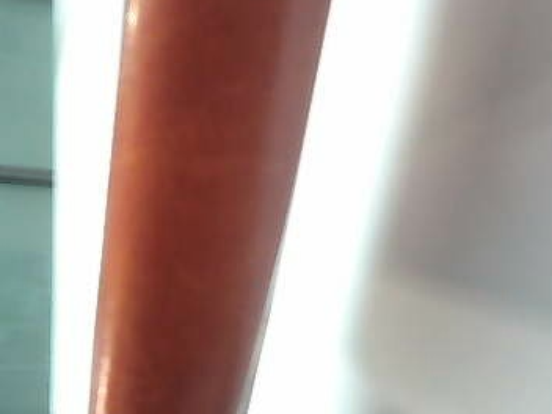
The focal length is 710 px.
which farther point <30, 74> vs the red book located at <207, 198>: point <30, 74>
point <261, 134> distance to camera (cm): 7
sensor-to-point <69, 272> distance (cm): 84
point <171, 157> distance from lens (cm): 7
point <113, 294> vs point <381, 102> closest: point <113, 294>
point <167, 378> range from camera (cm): 7
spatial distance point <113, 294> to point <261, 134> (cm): 2
